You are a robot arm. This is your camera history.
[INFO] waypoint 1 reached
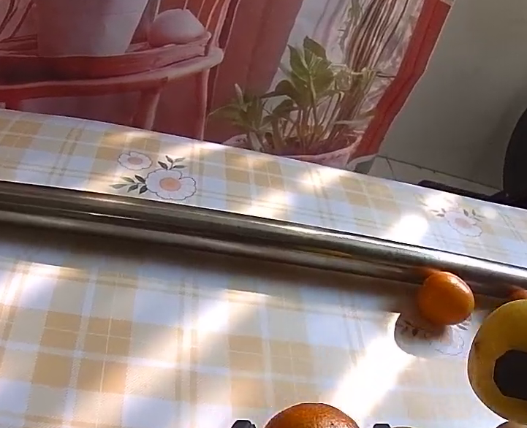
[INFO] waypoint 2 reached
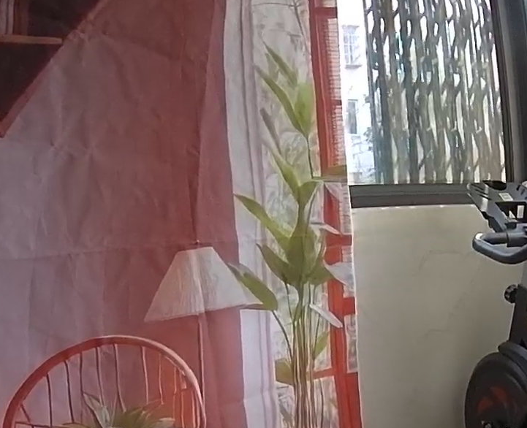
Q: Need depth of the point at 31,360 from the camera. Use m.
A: Roughly 0.763 metres.
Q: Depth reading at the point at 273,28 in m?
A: Roughly 1.183 metres.
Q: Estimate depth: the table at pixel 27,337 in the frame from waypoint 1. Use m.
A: Roughly 0.268 metres.
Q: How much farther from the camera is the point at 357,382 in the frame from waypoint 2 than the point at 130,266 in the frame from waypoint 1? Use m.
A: 0.989 metres.
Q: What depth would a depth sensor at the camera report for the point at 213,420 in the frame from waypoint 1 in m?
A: Roughly 0.260 metres.
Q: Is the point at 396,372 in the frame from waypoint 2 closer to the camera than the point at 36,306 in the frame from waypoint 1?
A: No.
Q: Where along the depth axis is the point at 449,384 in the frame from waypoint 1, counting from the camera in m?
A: Roughly 0.319 metres.
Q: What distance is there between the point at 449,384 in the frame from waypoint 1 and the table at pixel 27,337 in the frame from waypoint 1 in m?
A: Roughly 0.253 metres.
